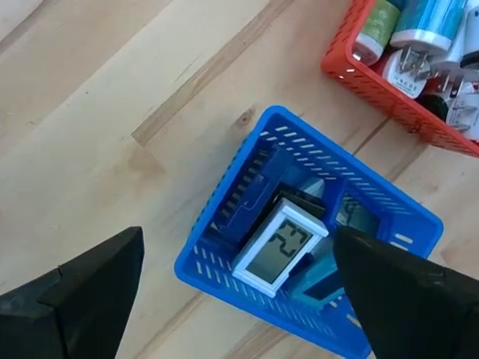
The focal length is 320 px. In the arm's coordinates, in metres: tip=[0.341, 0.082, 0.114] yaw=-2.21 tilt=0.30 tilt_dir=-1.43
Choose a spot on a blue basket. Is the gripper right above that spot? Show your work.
Blue basket: pixel (234, 214)
Going straight down, the gripper lands at: (188, 184)
Error right in the picture ≈ 0.020 m
Error up in the picture ≈ -0.011 m
Picture right, in the arm's axes = (cos(yaw), sin(yaw)) = (cos(-2.21), sin(-2.21)) = (-0.597, -0.803)
Picture up, in the arm's axes = (-sin(yaw), cos(yaw)) = (0.803, -0.597)
Move = error right × picture right + error up × picture up = 0.020 × (-0.597, -0.803) + (-0.011) × (0.803, -0.597) = (-0.021, -0.009) m
Target = tip + move = (0.341, 0.082) + (-0.021, -0.009) = (0.320, 0.073) m
Length of the move = √((-0.021)² + (-0.009)²) = 0.023 m
Lined up (within 0.02 m)? 0.023 ≥ 0.02, so no
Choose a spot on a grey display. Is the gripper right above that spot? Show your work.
Grey display: pixel (280, 244)
Going straight down, the gripper lands at: (188, 184)
Error right in the picture ≈ 0.056 m
Error up in the picture ≈ -0.037 m
Picture right, in the arm's axes = (cos(yaw), sin(yaw)) = (cos(-2.21), sin(-2.21)) = (-0.597, -0.803)
Picture up, in the arm's axes = (-sin(yaw), cos(yaw)) = (0.803, -0.597)
Move = error right × picture right + error up × picture up = 0.056 × (-0.597, -0.803) + (-0.037) × (0.803, -0.597) = (-0.063, -0.023) m
Target = tip + move = (0.341, 0.082) + (-0.063, -0.023) = (0.278, 0.059) m
Length of the move = √((-0.063)² + (-0.023)²) = 0.067 m
Lined up (within 0.02 m)? 0.067 ≥ 0.02, so no
